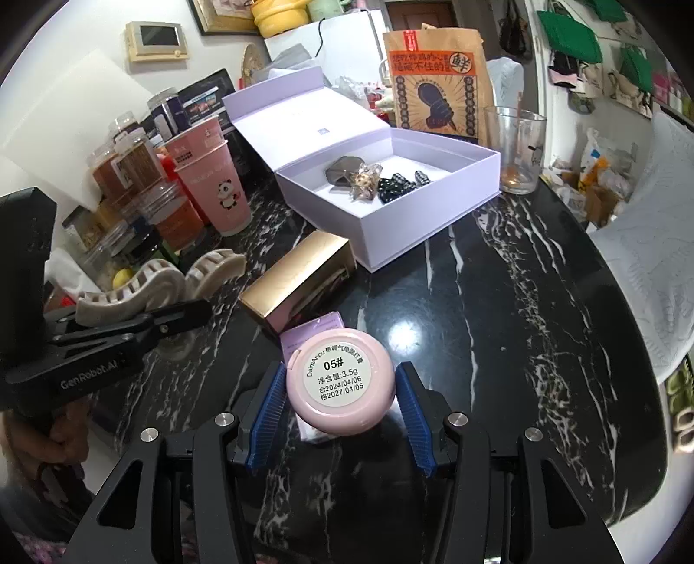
Question: If you ran a tape measure from the lens to each object, which of the round pink compact or the dark grey clip @ [345, 172] would give the larger reading?
Answer: The dark grey clip

Question: A scanner reads this picture one horizontal line at a time, beginning with the top line. Which of the round pink compact or the dark grey clip @ [345, 172] does it reach first?
Answer: The dark grey clip

